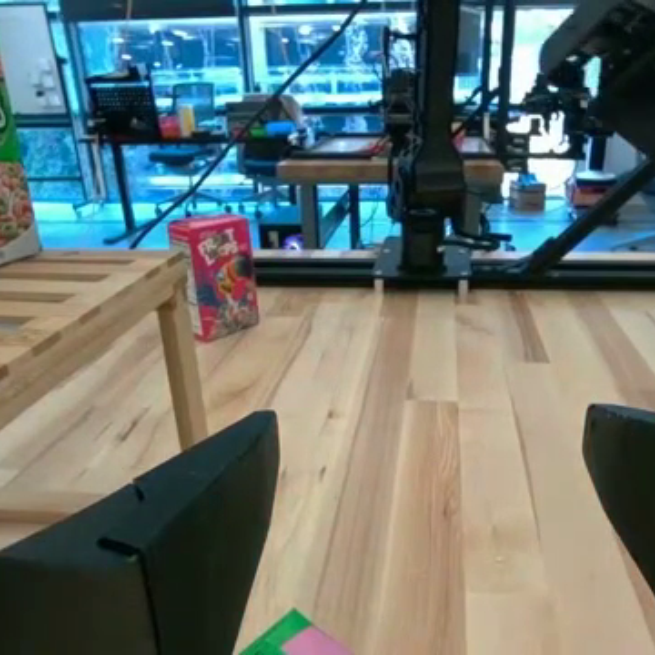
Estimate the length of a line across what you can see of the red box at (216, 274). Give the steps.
Real size ≈ 12.6 cm
Edge pixels: (205, 217), (228, 333)
Apparent size = √((228 - 205)² + (333 - 217)²) = 118 px
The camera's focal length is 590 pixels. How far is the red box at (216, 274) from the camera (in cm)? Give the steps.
Distance = focal length × real size / apparent size = 590 × 12.6 / 118 = 63.0 cm
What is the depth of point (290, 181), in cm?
222.1
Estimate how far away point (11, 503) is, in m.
0.38
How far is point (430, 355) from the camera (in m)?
0.59
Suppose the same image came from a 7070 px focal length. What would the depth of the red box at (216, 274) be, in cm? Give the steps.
Distance = focal length × real size / apparent size = 7070 × 12.6 / 118 = 754.9 cm
